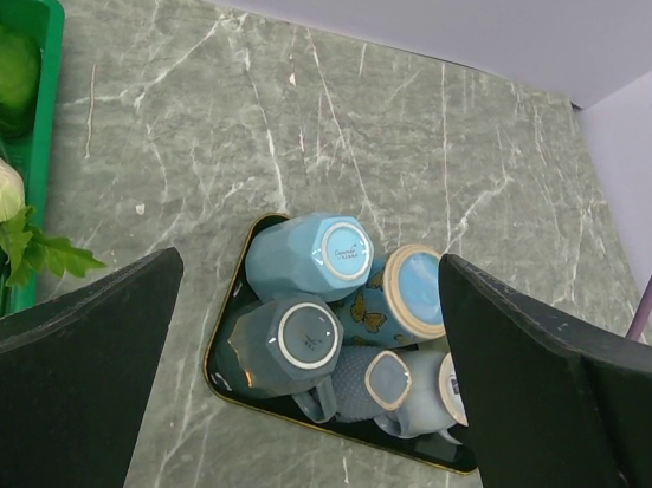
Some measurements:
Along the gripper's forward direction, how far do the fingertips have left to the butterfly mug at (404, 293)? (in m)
0.110 metres.

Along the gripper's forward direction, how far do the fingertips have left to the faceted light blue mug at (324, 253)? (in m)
0.122 metres.

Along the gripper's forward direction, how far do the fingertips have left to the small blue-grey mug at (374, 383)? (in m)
0.047 metres.

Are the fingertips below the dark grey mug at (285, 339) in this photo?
No.

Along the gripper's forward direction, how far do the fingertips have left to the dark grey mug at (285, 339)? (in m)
0.054 metres.

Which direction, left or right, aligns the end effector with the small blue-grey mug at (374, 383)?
Right.

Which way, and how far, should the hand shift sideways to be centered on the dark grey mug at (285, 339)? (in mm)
22 millimetres left.

